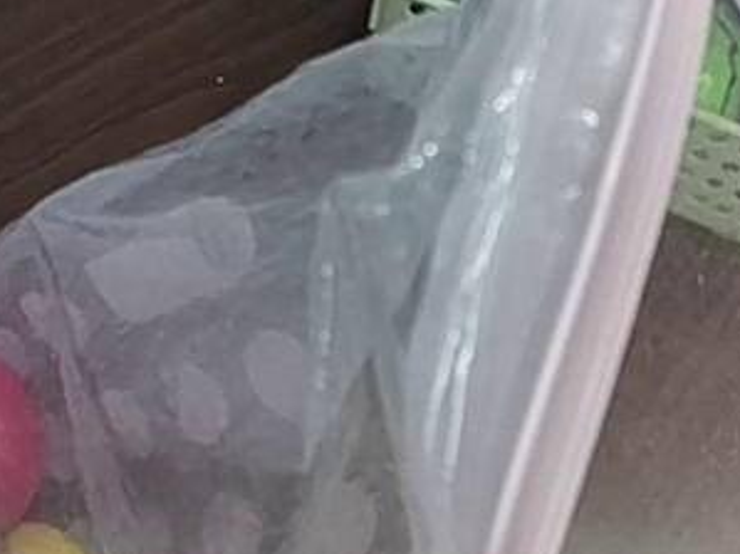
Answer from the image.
Between the point at 221,443 and the point at 657,419, the object deeper in the scene is the point at 657,419.
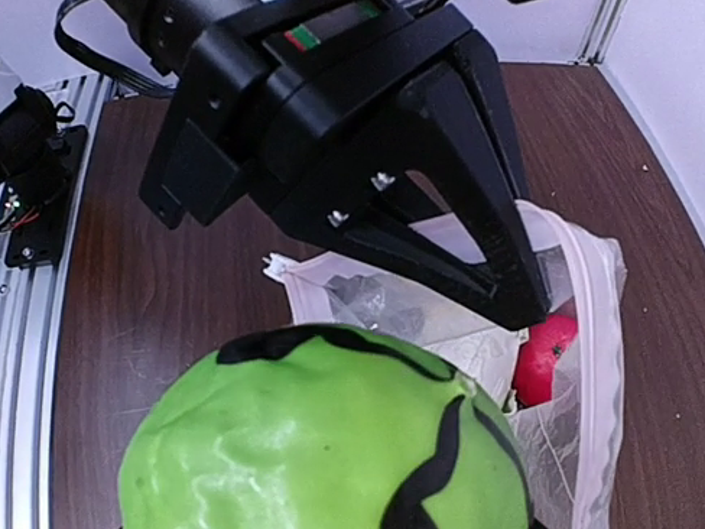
Between the point at 513,516 and the point at 75,236, the object deeper in the scene is the point at 75,236.
